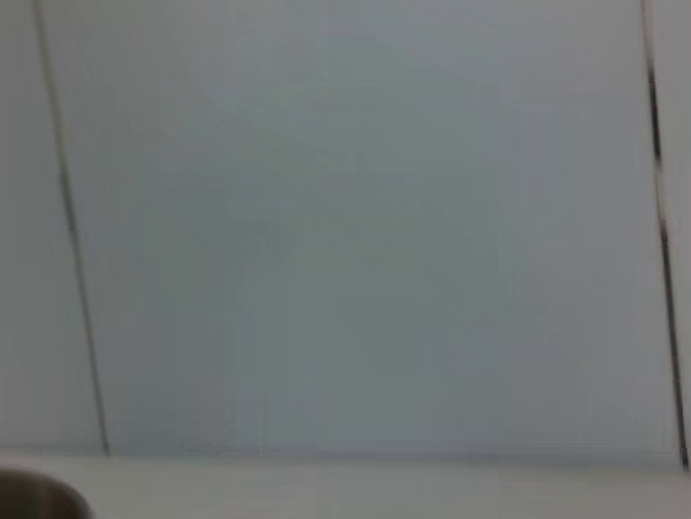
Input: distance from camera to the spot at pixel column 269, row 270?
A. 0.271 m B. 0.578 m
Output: B
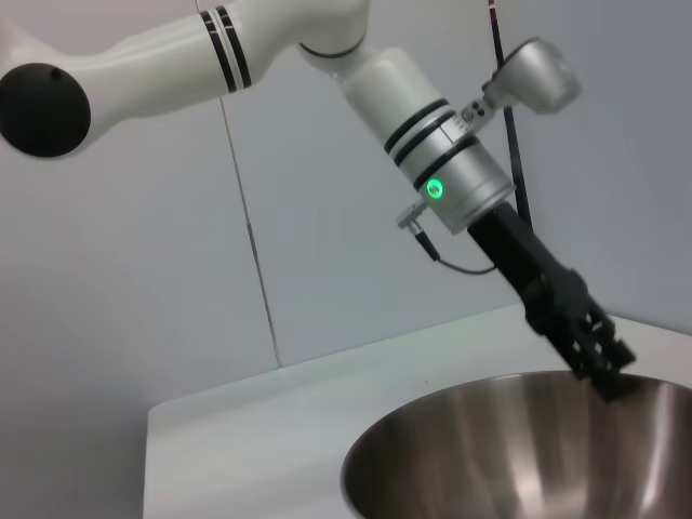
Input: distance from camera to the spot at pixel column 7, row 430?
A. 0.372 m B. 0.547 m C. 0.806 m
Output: C
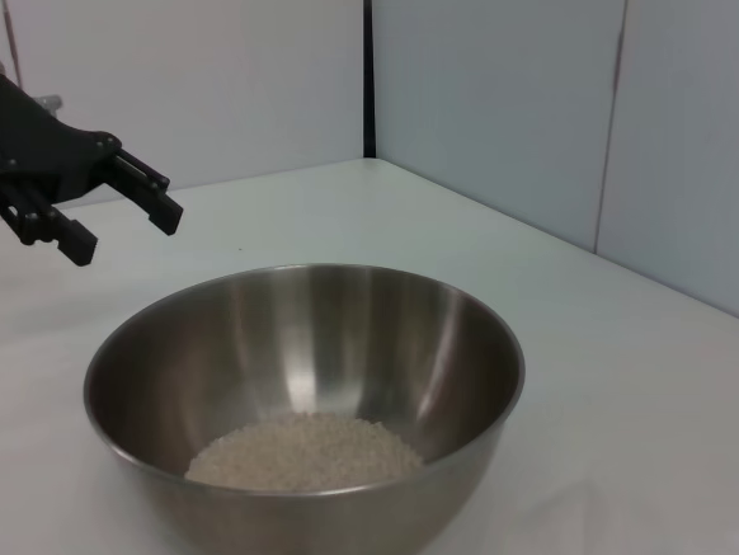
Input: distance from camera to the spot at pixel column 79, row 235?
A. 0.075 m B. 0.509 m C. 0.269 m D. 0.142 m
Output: B
